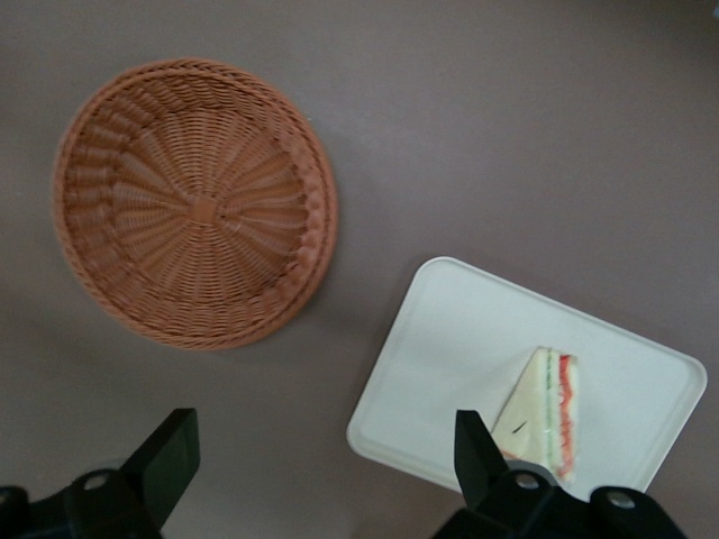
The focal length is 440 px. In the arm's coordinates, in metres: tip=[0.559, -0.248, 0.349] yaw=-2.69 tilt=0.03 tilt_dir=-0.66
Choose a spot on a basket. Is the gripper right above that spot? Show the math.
Basket: at (196, 197)
Going straight down, the gripper lands at: (354, 278)
Offset right in the image ≈ -0.171 m
Offset up in the image ≈ 0.095 m
Image right, in the arm's axes = (cos(yaw), sin(yaw)) = (cos(-2.69), sin(-2.69)) = (-0.900, -0.436)
Image up, in the arm's axes = (-sin(yaw), cos(yaw)) = (0.436, -0.900)
Move = offset right × image right + offset up × image up = -0.171 × (-0.900, -0.436) + 0.095 × (0.436, -0.900) = (0.195, -0.011) m
New position = tip + move = (0.559, -0.248) + (0.195, -0.011) = (0.754, -0.259) m
Distance to move = √(0.195² + (-0.011)²) = 0.195 m
Lined up (within 0.02 m)? 0.195 ≥ 0.02, so no
